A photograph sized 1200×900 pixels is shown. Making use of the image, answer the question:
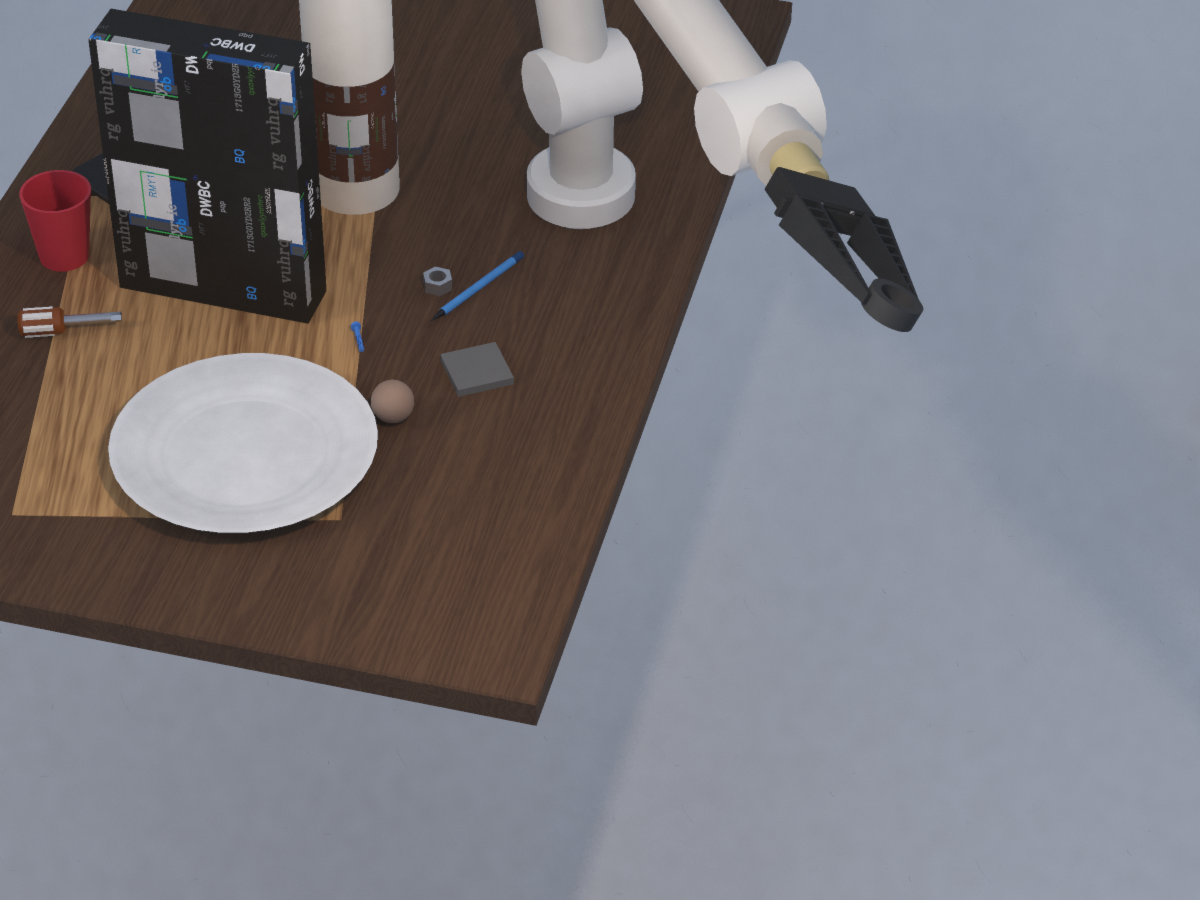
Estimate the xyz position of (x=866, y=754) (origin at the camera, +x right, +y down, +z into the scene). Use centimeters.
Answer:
(31.2, 35.6, 343.2)

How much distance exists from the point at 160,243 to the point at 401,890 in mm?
869

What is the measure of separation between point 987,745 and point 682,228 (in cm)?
86.1

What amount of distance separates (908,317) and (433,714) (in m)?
1.221

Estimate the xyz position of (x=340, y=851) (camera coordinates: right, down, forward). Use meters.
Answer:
(-0.293, 0.453, 3.315)

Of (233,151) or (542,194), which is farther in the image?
(542,194)

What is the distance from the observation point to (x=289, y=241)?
273.3 centimetres

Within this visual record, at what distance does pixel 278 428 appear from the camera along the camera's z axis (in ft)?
8.795

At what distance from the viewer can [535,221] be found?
292.0 cm

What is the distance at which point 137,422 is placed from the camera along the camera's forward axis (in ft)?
8.757

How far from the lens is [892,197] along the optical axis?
4.224m

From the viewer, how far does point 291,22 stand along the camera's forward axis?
3.173 meters

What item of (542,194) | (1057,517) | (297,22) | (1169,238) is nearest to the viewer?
(542,194)

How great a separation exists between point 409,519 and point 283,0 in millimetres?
837

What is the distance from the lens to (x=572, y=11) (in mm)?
2790

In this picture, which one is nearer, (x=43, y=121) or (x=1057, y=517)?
(x=1057, y=517)

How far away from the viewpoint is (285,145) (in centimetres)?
265.8
